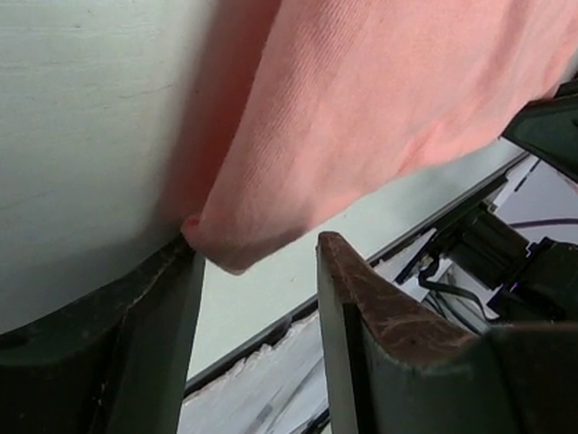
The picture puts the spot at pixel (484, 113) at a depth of 214 millimetres.
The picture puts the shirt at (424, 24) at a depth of 126 millimetres.
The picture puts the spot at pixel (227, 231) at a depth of 129 millimetres.
